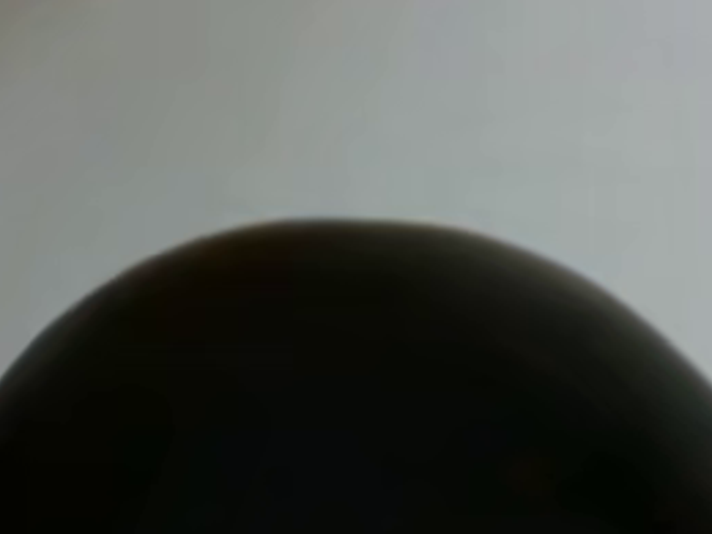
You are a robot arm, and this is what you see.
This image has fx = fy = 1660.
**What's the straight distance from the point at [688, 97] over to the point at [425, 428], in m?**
0.163 m

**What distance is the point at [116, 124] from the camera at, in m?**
0.242 m

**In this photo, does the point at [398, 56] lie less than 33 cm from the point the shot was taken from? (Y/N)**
Y

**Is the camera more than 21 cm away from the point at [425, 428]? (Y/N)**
N

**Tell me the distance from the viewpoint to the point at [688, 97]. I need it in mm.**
247 mm

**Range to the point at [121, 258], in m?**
0.244 m

